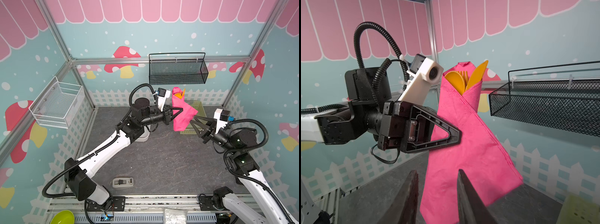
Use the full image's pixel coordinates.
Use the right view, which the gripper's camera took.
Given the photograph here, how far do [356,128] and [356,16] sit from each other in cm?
68.2

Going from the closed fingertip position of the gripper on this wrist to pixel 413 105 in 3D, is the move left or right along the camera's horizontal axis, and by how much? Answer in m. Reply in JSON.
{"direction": "left", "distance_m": 0.041}

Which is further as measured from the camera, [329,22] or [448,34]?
[448,34]

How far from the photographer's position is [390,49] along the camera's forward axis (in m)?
0.709

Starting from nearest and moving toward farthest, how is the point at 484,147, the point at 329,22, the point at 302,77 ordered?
1. the point at 484,147
2. the point at 302,77
3. the point at 329,22

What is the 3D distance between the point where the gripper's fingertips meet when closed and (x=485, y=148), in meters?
0.061

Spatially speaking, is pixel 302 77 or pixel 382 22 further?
pixel 382 22

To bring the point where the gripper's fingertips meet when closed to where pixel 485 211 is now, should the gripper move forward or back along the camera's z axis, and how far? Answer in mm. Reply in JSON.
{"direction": "back", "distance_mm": 33}

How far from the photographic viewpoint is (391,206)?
6.1cm

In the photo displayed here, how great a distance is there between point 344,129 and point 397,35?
0.715 meters

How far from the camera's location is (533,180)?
626 mm

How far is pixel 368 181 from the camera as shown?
73.1 cm

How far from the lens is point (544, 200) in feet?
1.765

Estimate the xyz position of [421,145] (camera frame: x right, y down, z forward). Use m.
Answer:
(-0.040, 0.042, 0.169)

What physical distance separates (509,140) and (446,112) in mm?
593

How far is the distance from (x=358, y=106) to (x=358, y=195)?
0.615 meters

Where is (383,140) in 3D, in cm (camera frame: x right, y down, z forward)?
(-8.8, 3.5, 15.8)

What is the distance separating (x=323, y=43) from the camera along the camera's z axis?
51.2 cm

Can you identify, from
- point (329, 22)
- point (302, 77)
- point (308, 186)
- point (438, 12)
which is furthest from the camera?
point (438, 12)

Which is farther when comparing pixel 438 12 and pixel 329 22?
pixel 438 12

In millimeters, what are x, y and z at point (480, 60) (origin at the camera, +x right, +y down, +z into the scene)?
(152, -256, 670)

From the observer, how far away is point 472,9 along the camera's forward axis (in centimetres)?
62.8

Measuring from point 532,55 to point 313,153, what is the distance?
1046 mm

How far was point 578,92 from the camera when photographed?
1.400 feet

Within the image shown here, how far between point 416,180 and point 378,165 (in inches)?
33.32

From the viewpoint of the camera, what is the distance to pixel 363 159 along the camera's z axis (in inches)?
27.29

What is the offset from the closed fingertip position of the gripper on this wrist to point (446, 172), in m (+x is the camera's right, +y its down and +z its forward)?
(0.007, 0.020, 0.056)
